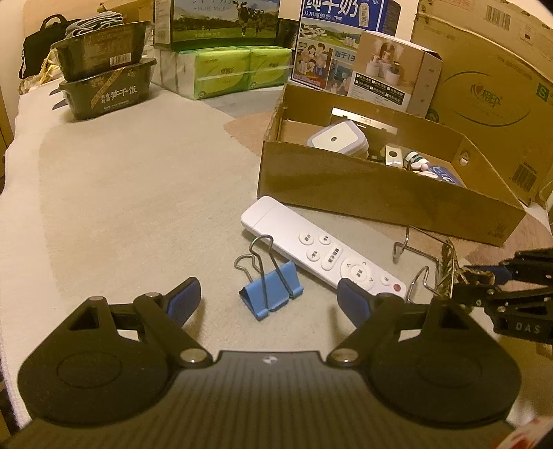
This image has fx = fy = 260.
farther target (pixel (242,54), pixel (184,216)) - Pixel (242,54).
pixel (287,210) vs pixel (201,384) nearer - Pixel (201,384).
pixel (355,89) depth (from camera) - 17 inches.
